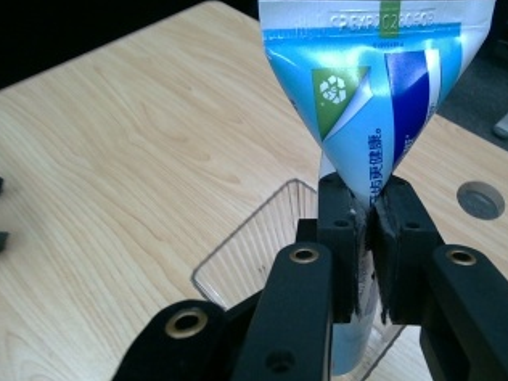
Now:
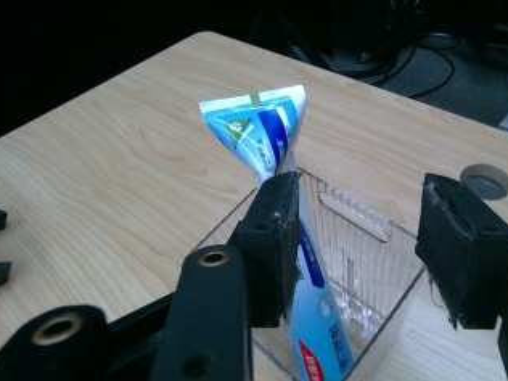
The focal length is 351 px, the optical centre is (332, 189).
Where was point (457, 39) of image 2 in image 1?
hidden
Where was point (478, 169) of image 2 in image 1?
[475, 186]
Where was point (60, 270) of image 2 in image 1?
[57, 244]
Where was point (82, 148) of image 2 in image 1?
[82, 117]
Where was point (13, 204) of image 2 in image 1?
[9, 169]
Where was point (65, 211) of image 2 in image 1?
[63, 182]
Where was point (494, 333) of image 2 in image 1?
hidden
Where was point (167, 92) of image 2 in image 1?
[173, 65]
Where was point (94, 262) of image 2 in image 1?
[92, 240]
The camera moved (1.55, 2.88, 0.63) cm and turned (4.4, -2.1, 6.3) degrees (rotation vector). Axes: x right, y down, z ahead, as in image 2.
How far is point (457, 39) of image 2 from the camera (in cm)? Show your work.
Same point in image 1: hidden, so can't triangulate
Depth by eye ≈ 178.4 cm
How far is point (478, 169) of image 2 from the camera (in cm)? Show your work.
Same point in image 1: (475, 186)
Lens distortion: small
Corrected for the turn = (475, 186) rotated by (-4.4, 2.1, -6.3) degrees = (491, 196)
Shift in y = 196 - 169 = 27 px
Pixels from centre = 196 - 189 = 7 px
Depth = (focal length * move down - pixels from centre * move ahead) / shift = (351 * 2.88 - 7 * 0.63) / 27 = (1010.88 - 4.41) / 27 = 1006.47 / 27 = 37.3 cm
